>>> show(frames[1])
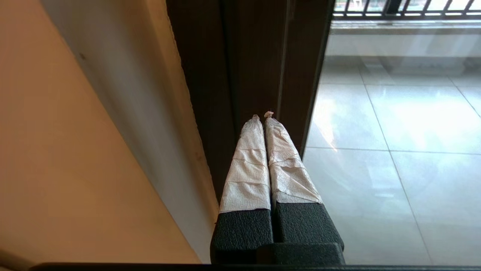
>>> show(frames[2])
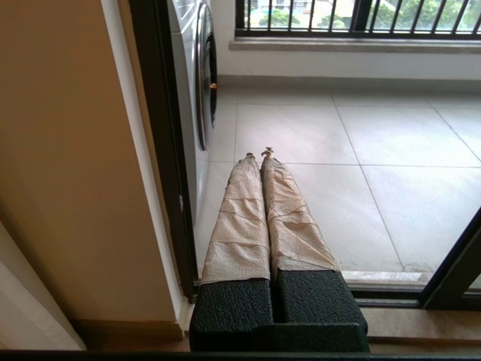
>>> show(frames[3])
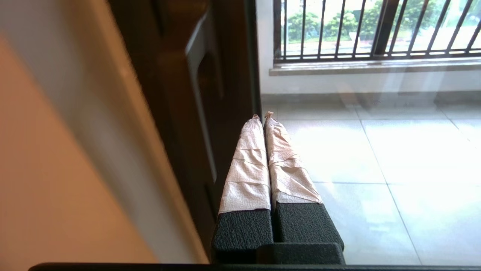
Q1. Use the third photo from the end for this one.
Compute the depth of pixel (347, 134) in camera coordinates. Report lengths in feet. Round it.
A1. approx. 5 ft

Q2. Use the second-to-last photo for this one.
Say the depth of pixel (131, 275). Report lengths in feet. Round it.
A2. approx. 2 ft

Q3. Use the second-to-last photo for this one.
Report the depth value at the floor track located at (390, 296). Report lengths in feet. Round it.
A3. approx. 3 ft

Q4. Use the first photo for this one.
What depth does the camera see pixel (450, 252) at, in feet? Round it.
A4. approx. 3 ft

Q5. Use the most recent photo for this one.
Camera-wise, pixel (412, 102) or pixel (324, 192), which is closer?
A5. pixel (324, 192)

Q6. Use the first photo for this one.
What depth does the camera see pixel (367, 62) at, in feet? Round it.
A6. approx. 5 ft

